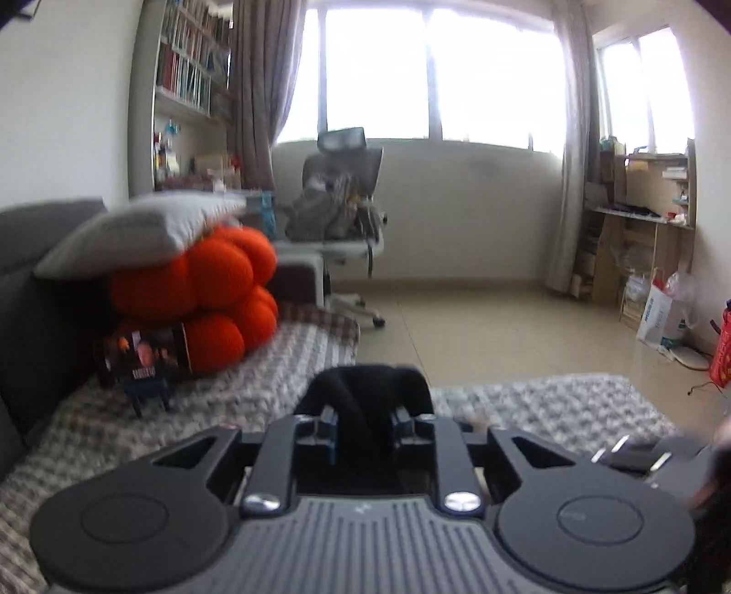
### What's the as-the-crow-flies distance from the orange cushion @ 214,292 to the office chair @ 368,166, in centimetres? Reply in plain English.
They're about 138cm apart.

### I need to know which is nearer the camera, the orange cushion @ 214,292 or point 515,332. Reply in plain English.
It looks like the orange cushion @ 214,292 is nearer.

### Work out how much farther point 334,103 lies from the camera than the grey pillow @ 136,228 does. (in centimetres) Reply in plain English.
Looks like 153cm.

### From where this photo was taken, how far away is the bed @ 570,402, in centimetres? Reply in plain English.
43cm or so.

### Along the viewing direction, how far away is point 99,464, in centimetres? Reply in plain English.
The camera is 34cm from point 99,464.

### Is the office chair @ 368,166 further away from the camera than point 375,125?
no

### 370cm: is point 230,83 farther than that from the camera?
no

